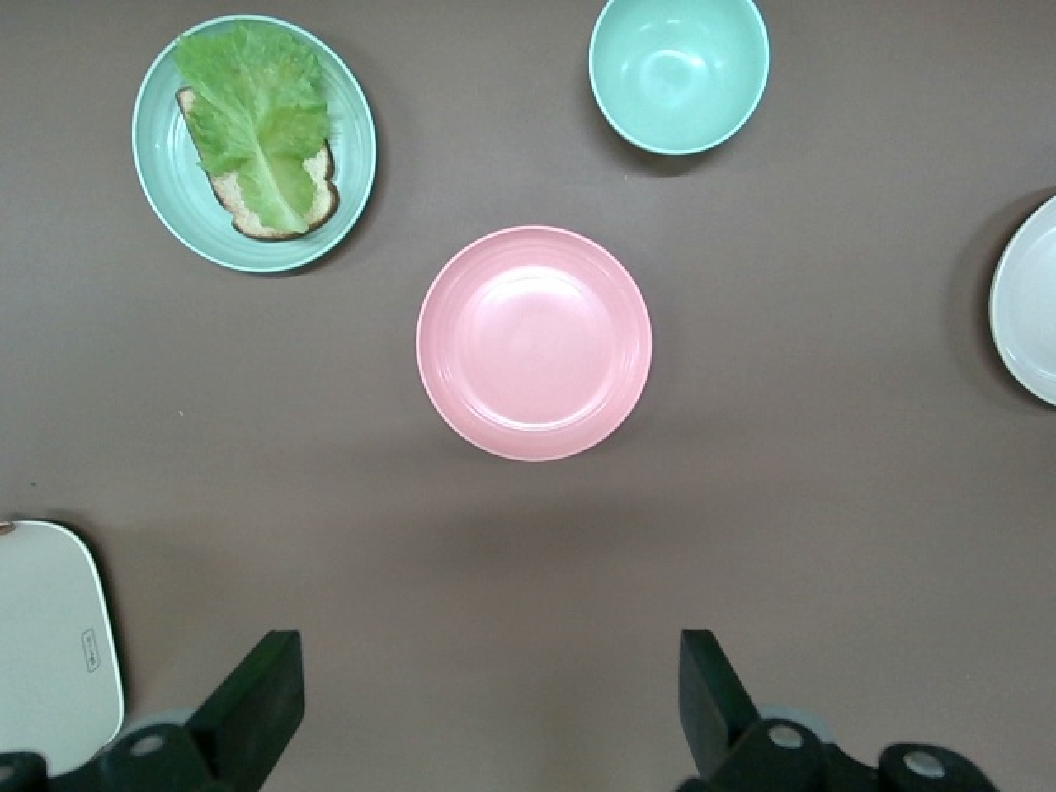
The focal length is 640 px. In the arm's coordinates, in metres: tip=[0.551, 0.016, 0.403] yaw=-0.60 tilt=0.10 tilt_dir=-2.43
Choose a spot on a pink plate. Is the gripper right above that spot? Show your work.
Pink plate: pixel (533, 322)
Going straight down, the gripper lands at: (533, 388)
Gap right in the image ≈ 0.001 m
Gap up in the image ≈ 0.057 m
Image right, in the arm's axes = (cos(yaw), sin(yaw)) = (cos(-0.60), sin(-0.60)) = (0.825, -0.565)
Image up, in the arm's axes = (-sin(yaw), cos(yaw)) = (0.565, 0.825)
Move = gap right * image right + gap up * image up = 0.001 * (0.825, -0.565) + 0.057 * (0.565, 0.825) = (0.033, 0.046) m
Goal = tip + move = (0.551, 0.016) + (0.033, 0.046) = (0.584, 0.062) m
Length of the move = sqrt(0.033^2 + 0.046^2) = 0.057 m
Lined up (within 0.02 m)? 0.057 >= 0.02, so no
